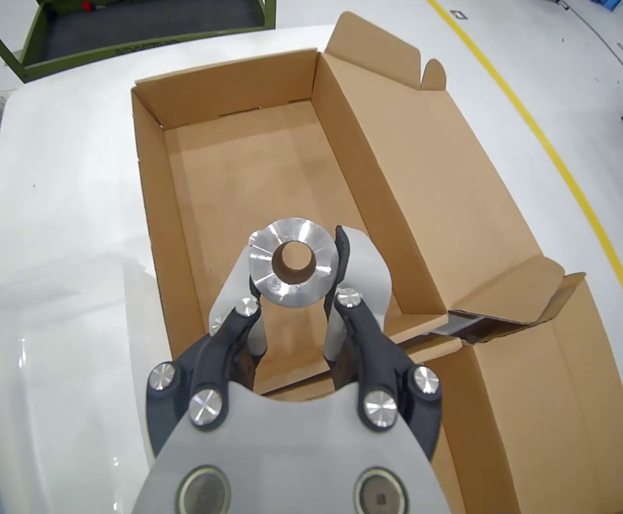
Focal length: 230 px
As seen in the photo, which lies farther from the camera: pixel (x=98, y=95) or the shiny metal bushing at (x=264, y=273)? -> pixel (x=98, y=95)
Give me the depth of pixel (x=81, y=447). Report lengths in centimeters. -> 19.6
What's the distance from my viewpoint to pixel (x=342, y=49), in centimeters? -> 27.4
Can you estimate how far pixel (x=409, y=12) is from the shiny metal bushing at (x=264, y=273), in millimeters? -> 2164
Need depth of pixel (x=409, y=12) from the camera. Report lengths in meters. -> 1.418
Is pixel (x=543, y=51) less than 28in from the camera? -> no
